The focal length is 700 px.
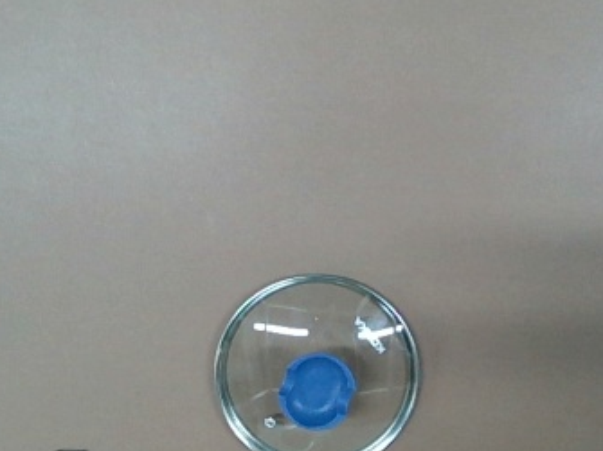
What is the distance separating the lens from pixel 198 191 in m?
0.582

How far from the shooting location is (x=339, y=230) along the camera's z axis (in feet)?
1.905

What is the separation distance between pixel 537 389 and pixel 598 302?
0.297 feet

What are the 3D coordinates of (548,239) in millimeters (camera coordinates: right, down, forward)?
(207, 12, 575)

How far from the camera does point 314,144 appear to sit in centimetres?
57.5

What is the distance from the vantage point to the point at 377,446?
23.24 inches

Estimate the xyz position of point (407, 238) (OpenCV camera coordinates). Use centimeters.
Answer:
(8.9, 1.1, 57.9)

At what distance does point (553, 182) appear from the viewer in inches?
22.48

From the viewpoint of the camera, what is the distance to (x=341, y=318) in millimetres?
586

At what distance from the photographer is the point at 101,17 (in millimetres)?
572

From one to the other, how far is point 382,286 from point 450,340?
7.5 centimetres

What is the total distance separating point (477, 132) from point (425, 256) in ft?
0.366

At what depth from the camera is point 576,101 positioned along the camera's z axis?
565mm

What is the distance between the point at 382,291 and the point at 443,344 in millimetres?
69

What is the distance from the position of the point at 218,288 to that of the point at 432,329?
0.184 metres

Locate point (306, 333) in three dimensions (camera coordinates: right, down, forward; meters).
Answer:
(0.005, 0.091, 0.588)

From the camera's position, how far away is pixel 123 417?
600 mm

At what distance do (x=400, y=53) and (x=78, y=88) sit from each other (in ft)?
0.865
